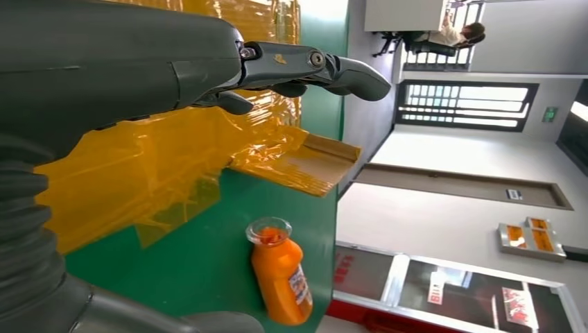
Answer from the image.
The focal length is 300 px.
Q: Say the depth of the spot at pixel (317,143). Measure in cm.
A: The camera is 55.1cm from the spot at pixel (317,143).
